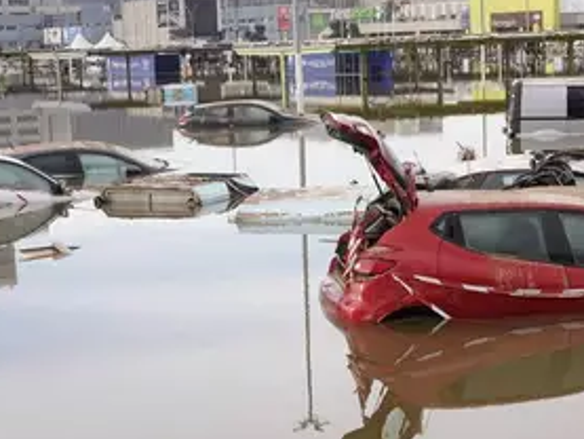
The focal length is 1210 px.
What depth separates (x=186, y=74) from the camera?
7883 cm

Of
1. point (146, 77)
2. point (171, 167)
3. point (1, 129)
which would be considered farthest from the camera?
point (146, 77)

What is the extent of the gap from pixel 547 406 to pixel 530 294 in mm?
2047

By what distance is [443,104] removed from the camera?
1782 inches

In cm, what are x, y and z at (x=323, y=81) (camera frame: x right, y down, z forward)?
(144, -621, 5475)

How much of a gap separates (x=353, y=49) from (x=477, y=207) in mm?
40497

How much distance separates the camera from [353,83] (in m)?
55.0

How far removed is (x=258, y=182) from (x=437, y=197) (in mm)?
12315

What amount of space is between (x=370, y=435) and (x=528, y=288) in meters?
2.91

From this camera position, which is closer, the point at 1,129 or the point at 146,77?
the point at 1,129

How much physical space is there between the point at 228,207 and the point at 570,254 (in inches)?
372

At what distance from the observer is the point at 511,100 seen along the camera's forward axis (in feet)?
90.6

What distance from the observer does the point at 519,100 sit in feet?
89.3

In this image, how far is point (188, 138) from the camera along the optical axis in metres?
34.7

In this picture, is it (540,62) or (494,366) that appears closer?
(494,366)

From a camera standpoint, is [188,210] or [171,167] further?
[171,167]

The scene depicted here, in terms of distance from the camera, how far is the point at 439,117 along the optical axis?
130 ft

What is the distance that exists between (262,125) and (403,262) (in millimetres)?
26126

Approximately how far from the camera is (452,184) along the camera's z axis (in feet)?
49.7

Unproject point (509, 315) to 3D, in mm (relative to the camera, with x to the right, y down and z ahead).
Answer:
(1938, 857, 10728)

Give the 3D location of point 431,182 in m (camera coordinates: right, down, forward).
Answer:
(1.76, -0.47, 15.24)

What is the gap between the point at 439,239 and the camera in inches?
416

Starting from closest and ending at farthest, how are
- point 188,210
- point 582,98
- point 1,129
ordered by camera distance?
point 188,210, point 582,98, point 1,129
